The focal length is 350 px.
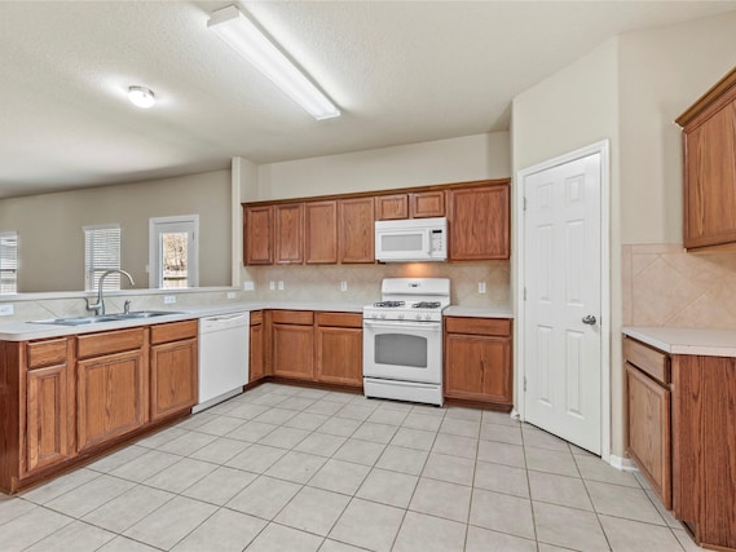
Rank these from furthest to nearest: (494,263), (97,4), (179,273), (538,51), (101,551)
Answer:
(179,273)
(494,263)
(538,51)
(97,4)
(101,551)

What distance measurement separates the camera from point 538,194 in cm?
275

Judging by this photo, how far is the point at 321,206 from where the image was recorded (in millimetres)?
4118

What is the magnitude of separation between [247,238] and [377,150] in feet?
6.46

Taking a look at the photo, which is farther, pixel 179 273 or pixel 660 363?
pixel 179 273

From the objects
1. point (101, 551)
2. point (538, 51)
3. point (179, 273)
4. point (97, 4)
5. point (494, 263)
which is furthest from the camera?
point (179, 273)

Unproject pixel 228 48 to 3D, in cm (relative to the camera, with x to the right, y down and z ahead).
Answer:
(-92, -151, 234)

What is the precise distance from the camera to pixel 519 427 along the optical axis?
2.80 metres

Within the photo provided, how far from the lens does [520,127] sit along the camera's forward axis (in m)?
2.93

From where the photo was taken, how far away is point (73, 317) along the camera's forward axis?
106 inches

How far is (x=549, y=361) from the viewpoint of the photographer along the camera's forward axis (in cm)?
267

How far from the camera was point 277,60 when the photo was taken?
2.32m

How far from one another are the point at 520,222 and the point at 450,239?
2.50ft

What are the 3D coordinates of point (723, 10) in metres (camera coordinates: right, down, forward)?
(2.09, -1.56, 2.01)

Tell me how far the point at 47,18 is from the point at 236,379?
2.97 meters

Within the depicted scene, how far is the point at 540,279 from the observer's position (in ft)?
8.99

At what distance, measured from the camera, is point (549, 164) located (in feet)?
8.60

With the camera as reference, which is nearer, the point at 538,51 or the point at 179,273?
the point at 538,51

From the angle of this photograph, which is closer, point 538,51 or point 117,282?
point 538,51

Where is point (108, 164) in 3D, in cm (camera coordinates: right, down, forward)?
(-350, -150, 479)

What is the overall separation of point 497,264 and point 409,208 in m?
1.10

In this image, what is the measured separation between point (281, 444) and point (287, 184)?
10.8 feet

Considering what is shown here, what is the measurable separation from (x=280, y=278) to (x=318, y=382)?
1583 mm
